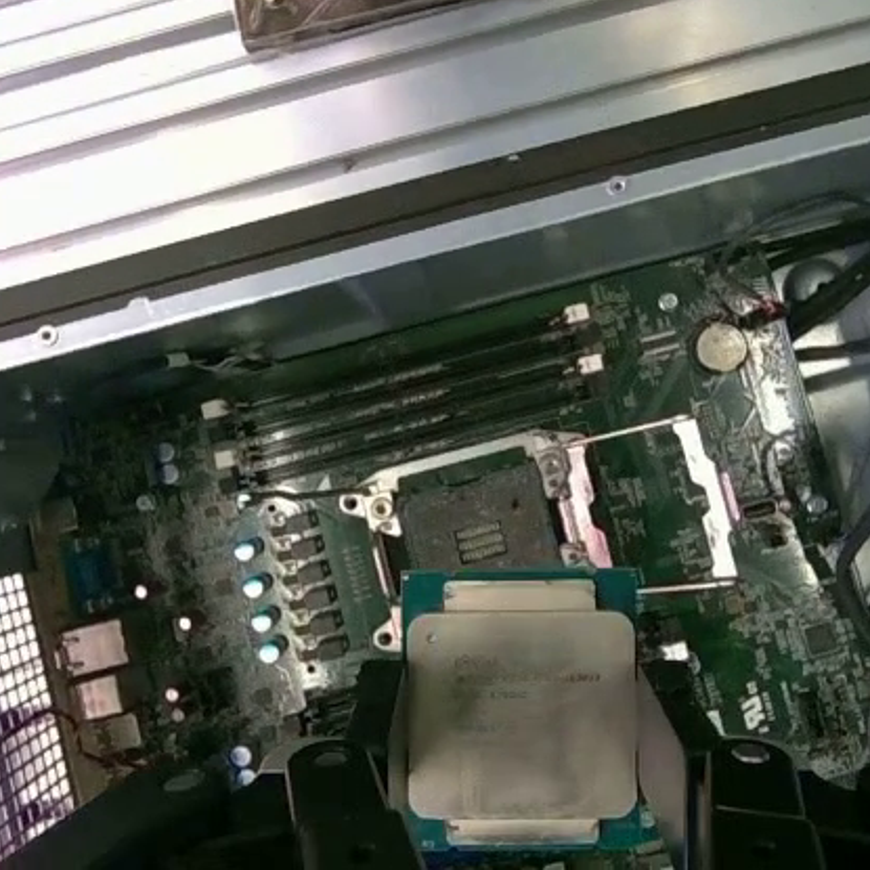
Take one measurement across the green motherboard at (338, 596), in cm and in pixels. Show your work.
Real size: about 30.1 cm
Edge pixels: (63, 648), (832, 504)
Apparent size = sqrt((832 - 63)^2 + (648 - 504)^2) = 782 px
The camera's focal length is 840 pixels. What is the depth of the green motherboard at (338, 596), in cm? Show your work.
Distance = focal length * real size / apparent size = 840 * 30.1 / 782 = 32.3 cm
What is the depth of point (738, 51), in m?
0.369
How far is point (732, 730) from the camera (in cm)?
32.7
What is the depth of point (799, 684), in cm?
32.8
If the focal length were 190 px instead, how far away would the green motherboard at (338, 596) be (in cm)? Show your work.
Distance = focal length * real size / apparent size = 190 * 30.1 / 782 = 7.3 cm
